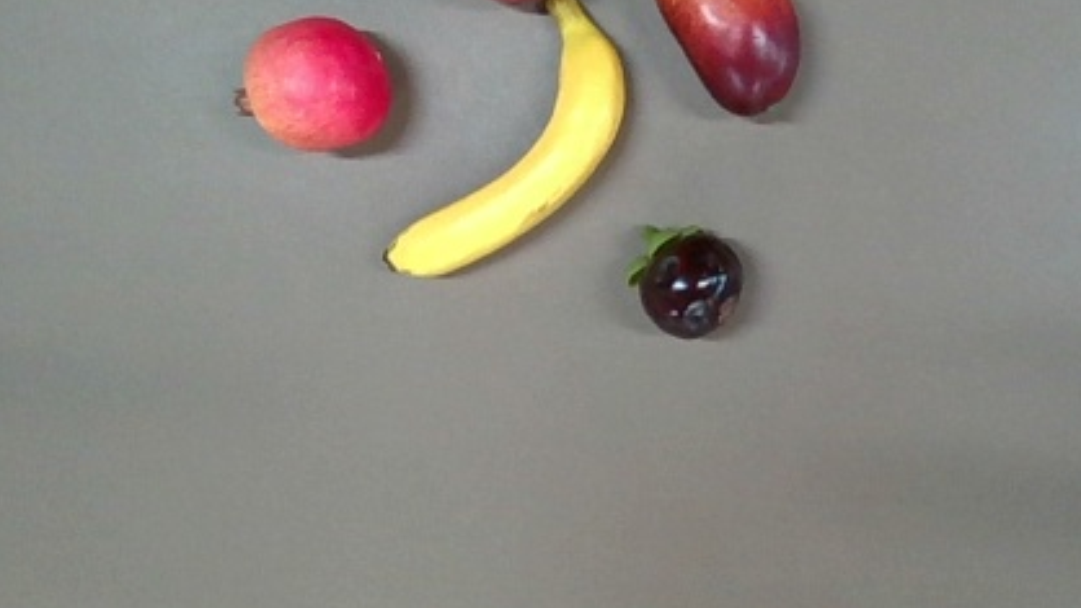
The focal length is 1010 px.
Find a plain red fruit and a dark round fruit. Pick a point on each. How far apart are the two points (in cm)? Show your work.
Plain red fruit: pixel (319, 86), depth: about 54.8 cm
Dark round fruit: pixel (686, 280), depth: about 55.6 cm
Gap across the image: about 22.8 cm
Depth gap = 55.6 - 54.8 = 0.8 cm
Total distance = sqrt(gap across the image^2 + depth gap^2) = sqrt(22.8^2 + 0.8^2) = 22.8 cm
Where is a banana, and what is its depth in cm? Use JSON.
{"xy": [528, 179], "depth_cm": 56.9}
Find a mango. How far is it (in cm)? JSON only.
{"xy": [725, 1], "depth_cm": 53.1}
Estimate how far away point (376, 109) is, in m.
0.57
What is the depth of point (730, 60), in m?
0.54
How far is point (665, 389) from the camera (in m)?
0.62
